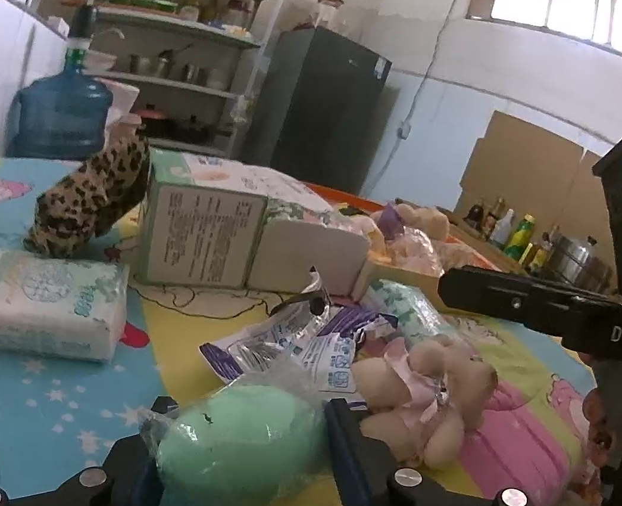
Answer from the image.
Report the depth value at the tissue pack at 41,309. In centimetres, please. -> 11.9 centimetres, roughly.
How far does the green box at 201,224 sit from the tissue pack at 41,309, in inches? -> Estimated: 3.9 inches.
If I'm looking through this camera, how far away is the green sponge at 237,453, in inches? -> Looks like 3.2 inches.
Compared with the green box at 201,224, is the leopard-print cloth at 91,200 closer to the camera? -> Yep.
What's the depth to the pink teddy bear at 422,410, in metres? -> Estimated at 0.147 metres.
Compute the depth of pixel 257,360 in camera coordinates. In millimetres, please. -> Depth: 149 millimetres.
